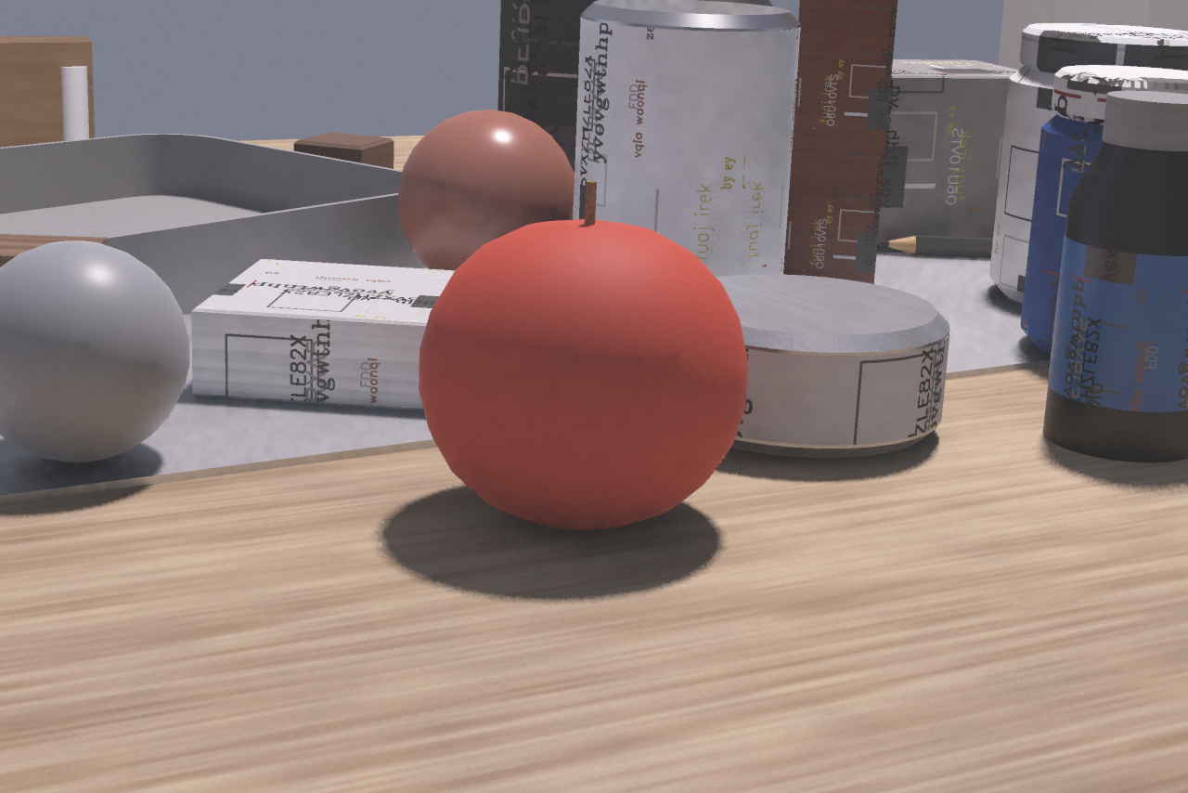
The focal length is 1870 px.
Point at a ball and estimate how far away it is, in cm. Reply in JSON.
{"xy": [86, 351], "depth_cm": 45.5}
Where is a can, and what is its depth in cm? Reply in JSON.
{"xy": [690, 124], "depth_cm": 60.5}
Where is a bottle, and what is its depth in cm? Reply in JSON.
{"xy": [1126, 291], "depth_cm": 52.0}
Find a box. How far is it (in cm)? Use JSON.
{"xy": [316, 334], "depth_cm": 54.0}
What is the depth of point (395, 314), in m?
0.55
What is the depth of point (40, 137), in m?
1.98
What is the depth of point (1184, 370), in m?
0.53
